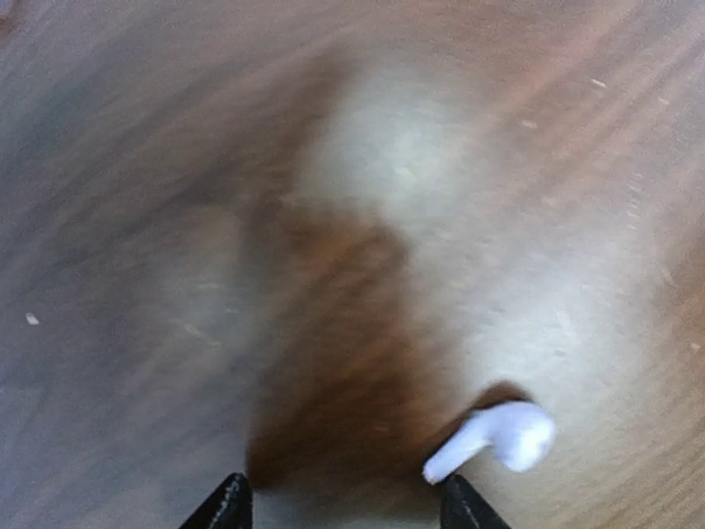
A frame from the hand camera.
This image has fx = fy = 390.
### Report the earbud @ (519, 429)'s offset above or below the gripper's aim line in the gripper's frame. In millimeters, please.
24 mm up

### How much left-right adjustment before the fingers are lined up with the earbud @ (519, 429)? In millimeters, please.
40 mm to the right

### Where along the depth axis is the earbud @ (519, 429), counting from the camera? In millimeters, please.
81 mm

